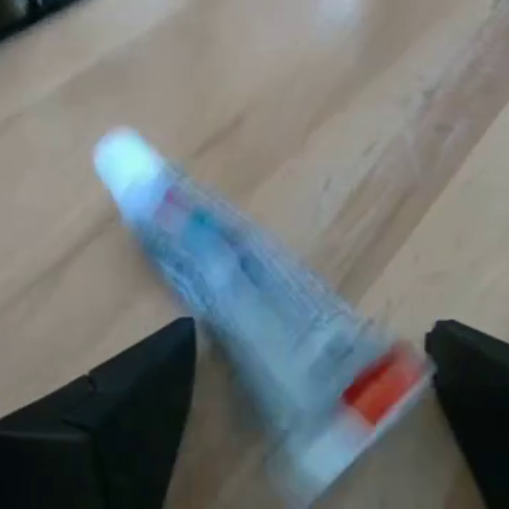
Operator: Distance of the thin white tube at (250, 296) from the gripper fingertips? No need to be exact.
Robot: approximately 0.02 metres
